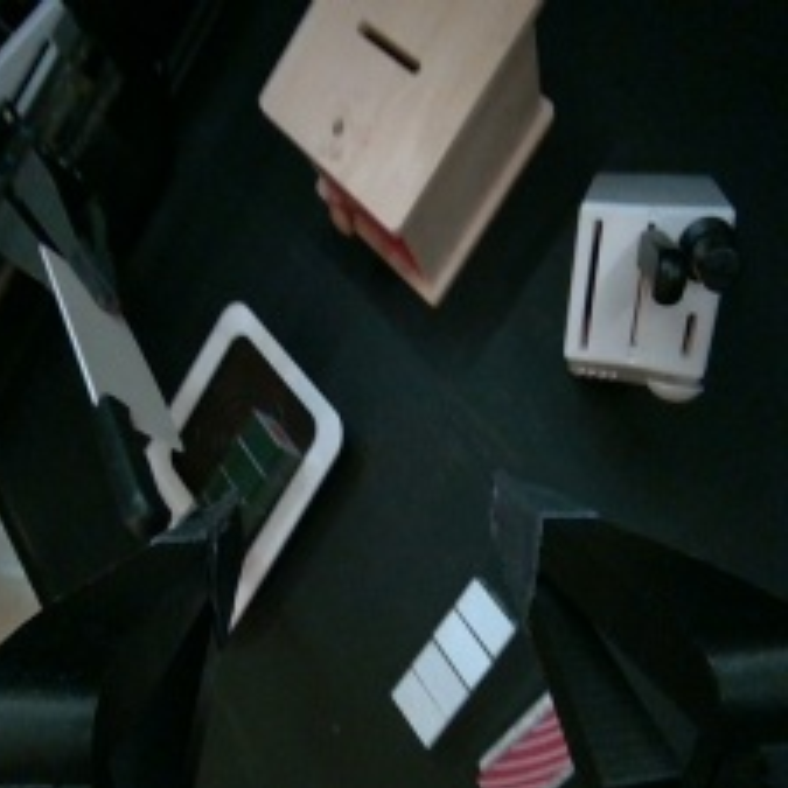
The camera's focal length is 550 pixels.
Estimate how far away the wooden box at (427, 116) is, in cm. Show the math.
True size ≈ 18.9 cm
Opposite edges: (297, 35), (517, 172)
Size in pixels = √((517 − 297)² + (172 − 35)²) = 259 px
Depth = focal length × true size ÷ size in pixels = 550 × 18.9 ÷ 259 = 40.1 cm
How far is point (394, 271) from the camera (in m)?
0.479
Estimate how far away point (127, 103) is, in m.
0.564
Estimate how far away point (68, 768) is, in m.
0.070
